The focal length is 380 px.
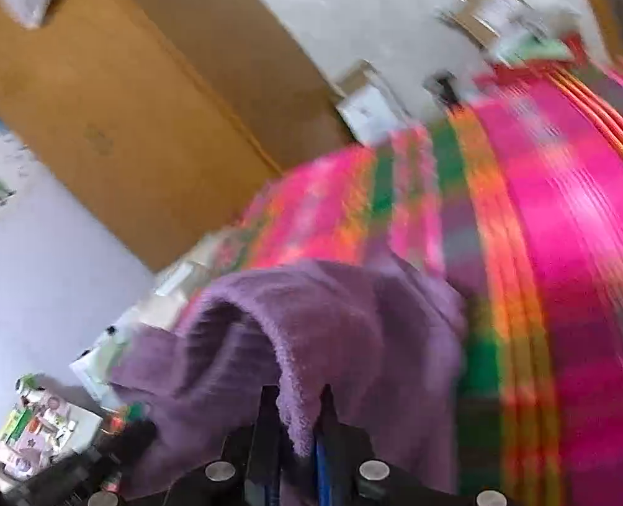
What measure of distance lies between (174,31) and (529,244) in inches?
35.14

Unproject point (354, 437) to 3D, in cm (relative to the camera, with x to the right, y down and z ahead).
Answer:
(1.1, 4.7, 8.9)

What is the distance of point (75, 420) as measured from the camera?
75.5cm

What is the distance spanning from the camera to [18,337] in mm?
980

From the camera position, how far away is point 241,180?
96.6 centimetres

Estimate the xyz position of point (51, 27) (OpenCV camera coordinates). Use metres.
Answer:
(-0.681, -0.638, 0.713)

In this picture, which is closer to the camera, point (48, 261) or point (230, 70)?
point (230, 70)

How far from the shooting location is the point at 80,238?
125.3cm

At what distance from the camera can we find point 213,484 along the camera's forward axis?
0.067m

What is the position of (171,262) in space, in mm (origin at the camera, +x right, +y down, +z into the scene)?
(-518, 29, 1347)

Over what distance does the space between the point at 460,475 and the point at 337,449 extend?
8.3 cm

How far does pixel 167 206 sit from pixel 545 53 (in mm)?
1146

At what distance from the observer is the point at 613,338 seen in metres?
0.124

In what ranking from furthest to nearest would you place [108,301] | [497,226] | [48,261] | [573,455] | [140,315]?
[108,301] > [48,261] > [140,315] > [497,226] > [573,455]

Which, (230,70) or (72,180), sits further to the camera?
(72,180)

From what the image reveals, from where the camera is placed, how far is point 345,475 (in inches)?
2.93

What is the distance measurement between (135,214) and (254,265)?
3.175ft

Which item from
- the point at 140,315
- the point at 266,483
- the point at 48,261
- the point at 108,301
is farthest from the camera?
the point at 108,301

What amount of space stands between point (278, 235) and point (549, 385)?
0.334m

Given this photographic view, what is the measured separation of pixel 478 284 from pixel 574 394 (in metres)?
0.089

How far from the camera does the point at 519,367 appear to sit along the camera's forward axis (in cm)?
14.9

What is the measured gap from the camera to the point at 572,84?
280 mm
